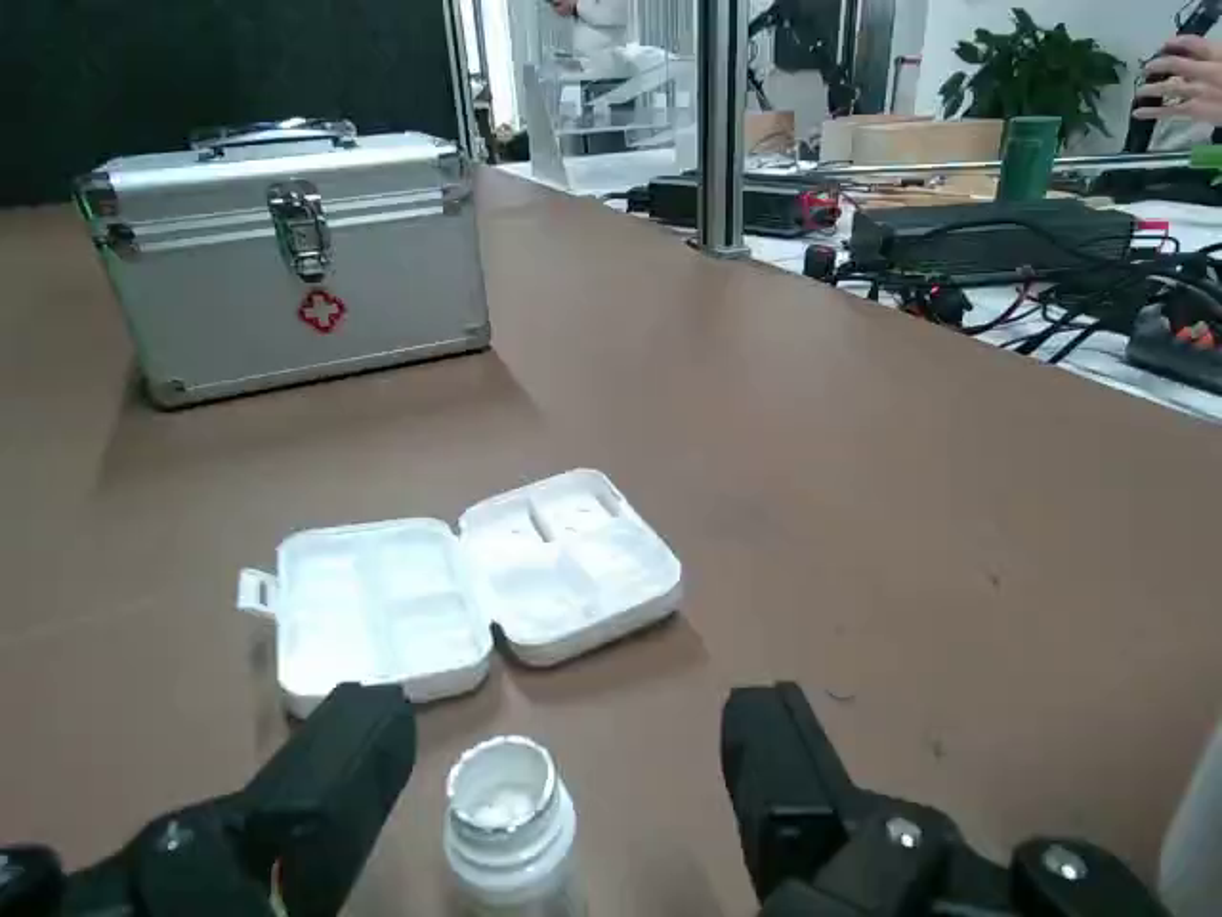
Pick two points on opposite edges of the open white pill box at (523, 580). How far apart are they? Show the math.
True span ≈ 15.2 cm
Edges: (278, 636), (667, 548)
Apparent span = sqrt((667 - 278)^2 + (636 - 548)^2) = 399 px
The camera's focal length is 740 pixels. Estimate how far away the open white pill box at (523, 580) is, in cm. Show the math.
Depth = focal length * true span / apparent span = 740 * 15.2 / 399 = 28.2 cm
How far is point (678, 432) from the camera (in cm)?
45.8
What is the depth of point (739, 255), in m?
0.831
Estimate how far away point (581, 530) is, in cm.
33.4
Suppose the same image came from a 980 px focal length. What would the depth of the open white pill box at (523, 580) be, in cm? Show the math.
Depth = focal length * true span / apparent span = 980 * 15.2 / 399 = 37.3 cm
